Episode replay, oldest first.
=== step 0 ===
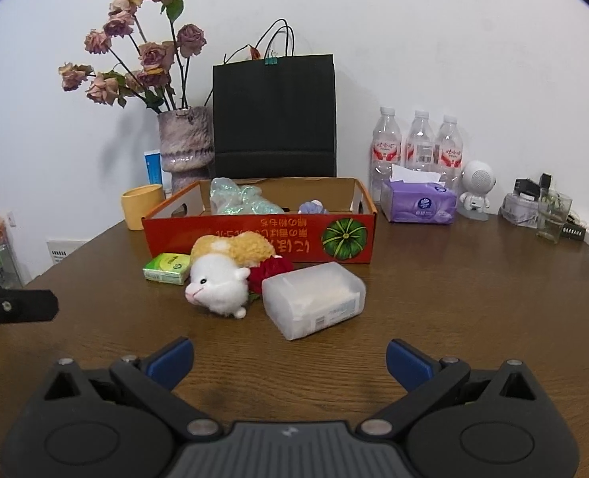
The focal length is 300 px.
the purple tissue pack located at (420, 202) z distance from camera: 52.7 centimeters
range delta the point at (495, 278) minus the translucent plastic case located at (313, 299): 9.0 centimeters
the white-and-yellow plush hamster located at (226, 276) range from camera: 28.4 centimeters
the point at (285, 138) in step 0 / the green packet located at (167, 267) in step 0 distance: 35.2 centimeters
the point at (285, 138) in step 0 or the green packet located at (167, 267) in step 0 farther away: The point at (285, 138) in step 0
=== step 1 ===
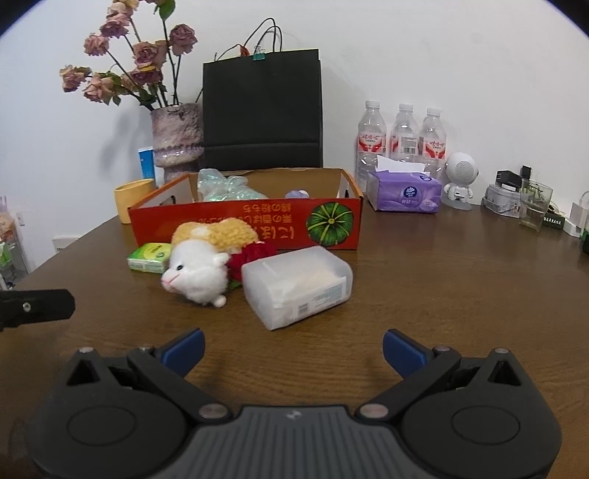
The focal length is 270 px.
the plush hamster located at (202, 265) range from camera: 24.1 centimeters
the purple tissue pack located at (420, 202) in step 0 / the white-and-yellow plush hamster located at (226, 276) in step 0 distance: 40.5 centimeters
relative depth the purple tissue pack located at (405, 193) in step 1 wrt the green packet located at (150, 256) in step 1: 16.6 centimeters
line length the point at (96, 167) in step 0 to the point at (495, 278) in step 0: 111.7 centimeters
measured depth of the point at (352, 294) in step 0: 27.2 centimeters
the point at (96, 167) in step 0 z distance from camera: 82.8 centimeters
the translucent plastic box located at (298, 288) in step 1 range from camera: 22.5 centimeters
